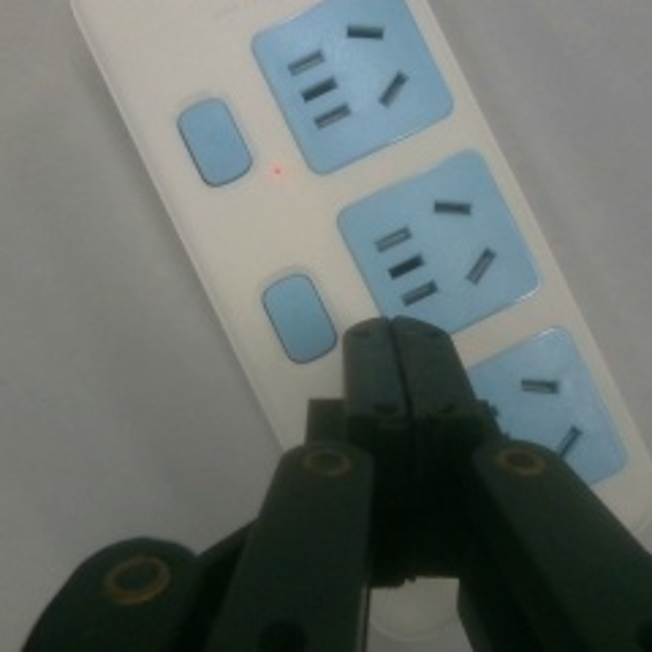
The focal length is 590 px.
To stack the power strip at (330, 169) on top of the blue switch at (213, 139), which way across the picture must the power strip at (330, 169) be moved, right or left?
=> left
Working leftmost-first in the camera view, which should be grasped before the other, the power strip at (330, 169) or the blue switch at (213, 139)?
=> the blue switch
